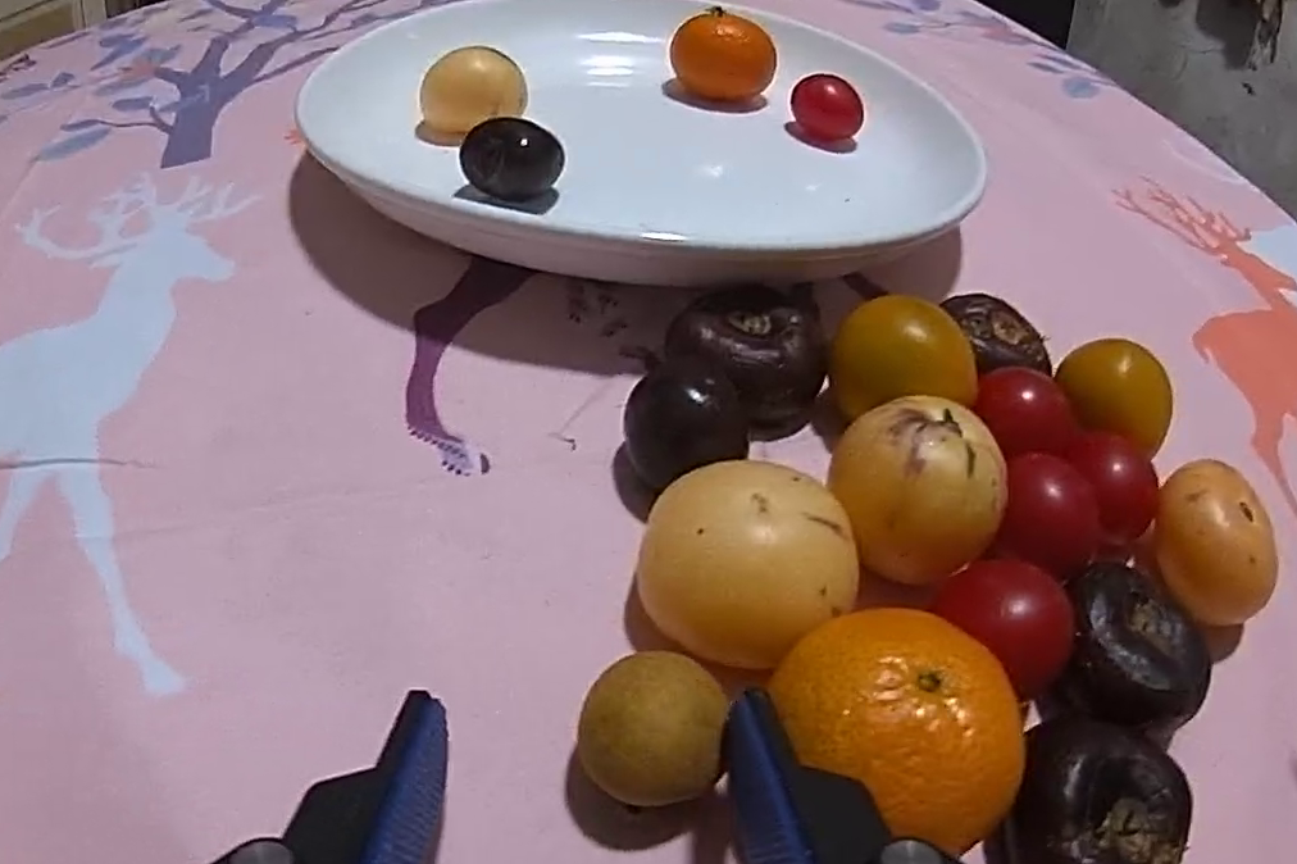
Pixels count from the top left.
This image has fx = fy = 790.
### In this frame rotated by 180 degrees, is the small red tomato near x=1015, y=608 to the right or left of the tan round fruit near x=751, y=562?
left

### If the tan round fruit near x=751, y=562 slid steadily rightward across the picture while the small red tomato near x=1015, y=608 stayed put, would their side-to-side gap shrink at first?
yes

